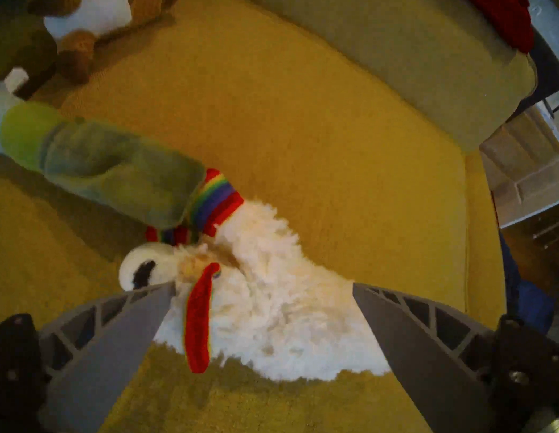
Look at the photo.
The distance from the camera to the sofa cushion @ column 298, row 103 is eleven inches.
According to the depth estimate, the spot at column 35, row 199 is six inches from the camera.
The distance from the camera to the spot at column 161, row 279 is four inches.
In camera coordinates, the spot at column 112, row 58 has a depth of eight inches.
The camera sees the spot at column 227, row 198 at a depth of five inches.
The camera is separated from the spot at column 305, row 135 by ten inches.
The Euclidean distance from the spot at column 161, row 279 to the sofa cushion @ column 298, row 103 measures nine inches.
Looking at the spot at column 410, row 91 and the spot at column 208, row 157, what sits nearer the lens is the spot at column 208, row 157.
